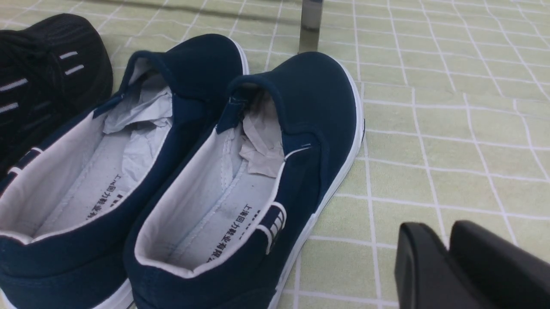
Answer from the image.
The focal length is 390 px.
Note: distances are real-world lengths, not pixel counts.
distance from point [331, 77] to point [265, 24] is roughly 0.197 m
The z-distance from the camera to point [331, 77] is 0.255 m.
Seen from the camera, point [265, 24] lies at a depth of 0.423 m.
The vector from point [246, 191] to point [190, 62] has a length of 0.089 m.
